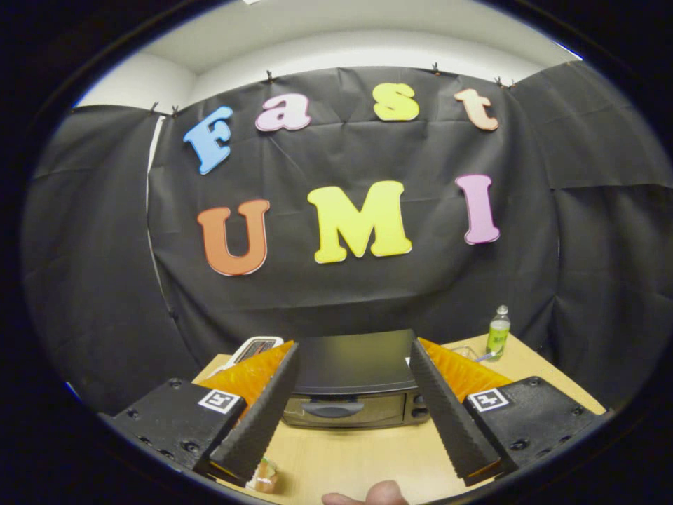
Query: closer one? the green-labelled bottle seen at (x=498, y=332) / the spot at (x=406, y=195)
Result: The green-labelled bottle seen at (x=498, y=332)
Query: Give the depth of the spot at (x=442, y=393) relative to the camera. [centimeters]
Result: 7.3 cm
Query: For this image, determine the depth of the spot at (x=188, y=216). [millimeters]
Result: 794 mm
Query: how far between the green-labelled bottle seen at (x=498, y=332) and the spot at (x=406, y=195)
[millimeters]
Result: 620 mm
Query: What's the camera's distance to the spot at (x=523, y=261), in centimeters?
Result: 73.6 cm
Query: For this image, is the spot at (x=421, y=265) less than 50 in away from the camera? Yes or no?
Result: Yes
